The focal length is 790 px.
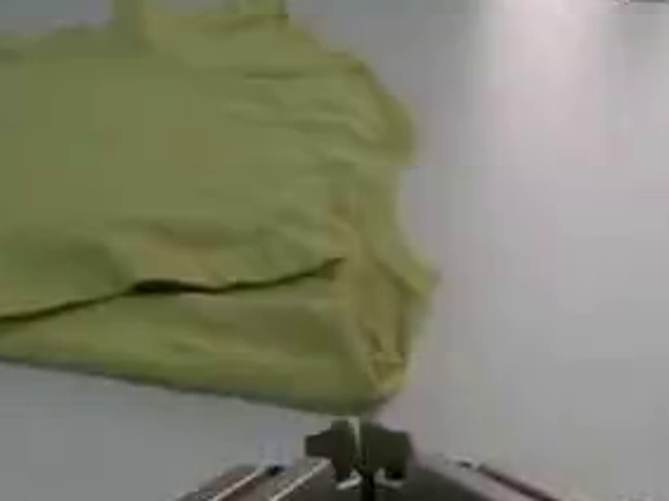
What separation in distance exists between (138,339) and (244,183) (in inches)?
4.76

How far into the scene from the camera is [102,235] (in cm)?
36.5

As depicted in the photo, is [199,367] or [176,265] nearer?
[199,367]

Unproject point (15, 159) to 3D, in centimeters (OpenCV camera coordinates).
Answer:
(-17.3, -4.9, 42.7)

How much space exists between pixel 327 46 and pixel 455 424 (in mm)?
342

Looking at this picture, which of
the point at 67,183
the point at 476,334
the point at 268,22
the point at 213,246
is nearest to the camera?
the point at 476,334

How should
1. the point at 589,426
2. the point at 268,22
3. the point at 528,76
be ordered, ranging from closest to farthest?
the point at 589,426 → the point at 528,76 → the point at 268,22

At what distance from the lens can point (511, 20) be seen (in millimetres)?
592

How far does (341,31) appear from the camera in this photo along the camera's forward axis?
57.0 cm

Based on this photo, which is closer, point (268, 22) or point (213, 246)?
point (213, 246)

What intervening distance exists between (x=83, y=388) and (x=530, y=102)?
1.050ft

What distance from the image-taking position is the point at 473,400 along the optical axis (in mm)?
289

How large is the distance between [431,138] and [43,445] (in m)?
0.269

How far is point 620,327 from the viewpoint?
1.051ft

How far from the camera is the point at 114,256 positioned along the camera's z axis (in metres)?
0.350

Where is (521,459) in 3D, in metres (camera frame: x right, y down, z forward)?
(0.064, 0.072, 0.267)

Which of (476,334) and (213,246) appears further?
(213,246)

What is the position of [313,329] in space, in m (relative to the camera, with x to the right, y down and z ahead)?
(-0.008, 0.032, 0.310)

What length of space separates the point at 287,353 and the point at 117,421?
0.068 metres

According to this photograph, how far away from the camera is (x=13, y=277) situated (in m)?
0.341

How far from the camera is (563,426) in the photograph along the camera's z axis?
10.96 inches

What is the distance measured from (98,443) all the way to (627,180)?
29.3cm

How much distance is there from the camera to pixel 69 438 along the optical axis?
27.6 cm
